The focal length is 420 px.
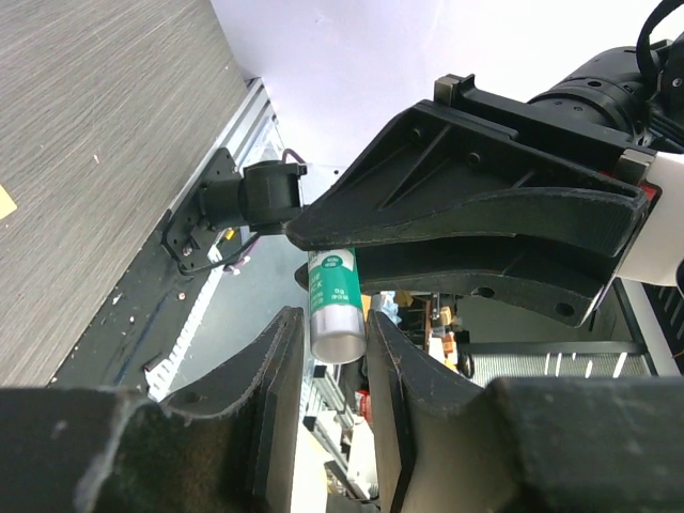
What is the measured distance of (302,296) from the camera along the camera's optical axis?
860 millimetres

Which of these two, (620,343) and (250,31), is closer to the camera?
(250,31)

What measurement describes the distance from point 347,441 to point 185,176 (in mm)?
757

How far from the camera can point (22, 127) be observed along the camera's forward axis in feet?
1.09

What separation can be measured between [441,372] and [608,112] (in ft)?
0.53

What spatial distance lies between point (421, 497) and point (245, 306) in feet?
1.98

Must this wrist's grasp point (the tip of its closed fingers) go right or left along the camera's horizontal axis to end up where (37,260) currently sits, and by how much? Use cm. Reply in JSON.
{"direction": "left", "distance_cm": 24.4}

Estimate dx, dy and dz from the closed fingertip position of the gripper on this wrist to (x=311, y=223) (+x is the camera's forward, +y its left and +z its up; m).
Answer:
(0.014, 0.009, 0.032)

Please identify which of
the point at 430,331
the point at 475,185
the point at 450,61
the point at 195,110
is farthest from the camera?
the point at 430,331

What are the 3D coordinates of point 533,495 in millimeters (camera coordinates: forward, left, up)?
(29, -13, -17)

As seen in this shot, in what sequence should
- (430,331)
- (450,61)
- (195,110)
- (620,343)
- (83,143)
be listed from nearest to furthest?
(83,143) → (195,110) → (450,61) → (430,331) → (620,343)

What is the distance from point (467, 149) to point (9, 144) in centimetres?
34.9

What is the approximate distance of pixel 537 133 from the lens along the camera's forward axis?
0.16m

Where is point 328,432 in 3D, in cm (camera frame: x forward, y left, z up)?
(88.9, 3.0, -36.9)

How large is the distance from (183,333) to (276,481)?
1.516 feet

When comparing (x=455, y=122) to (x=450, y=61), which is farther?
(x=450, y=61)

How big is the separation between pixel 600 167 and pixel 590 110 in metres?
0.05

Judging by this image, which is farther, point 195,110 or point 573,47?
point 573,47

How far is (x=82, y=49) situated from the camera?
39.3 cm

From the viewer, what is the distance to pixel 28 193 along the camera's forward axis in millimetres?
334

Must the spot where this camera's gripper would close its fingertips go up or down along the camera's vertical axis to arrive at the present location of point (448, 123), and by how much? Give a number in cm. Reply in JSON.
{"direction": "up", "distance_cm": 7.3}

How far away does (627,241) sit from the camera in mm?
143

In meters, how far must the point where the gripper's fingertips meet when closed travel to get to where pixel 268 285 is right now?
0.59

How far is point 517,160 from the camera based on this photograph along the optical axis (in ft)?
0.51

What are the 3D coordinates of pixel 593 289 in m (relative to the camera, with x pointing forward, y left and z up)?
(0.164, -0.099, -0.012)

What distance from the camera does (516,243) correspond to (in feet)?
0.59

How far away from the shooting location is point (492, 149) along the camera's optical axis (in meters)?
0.16
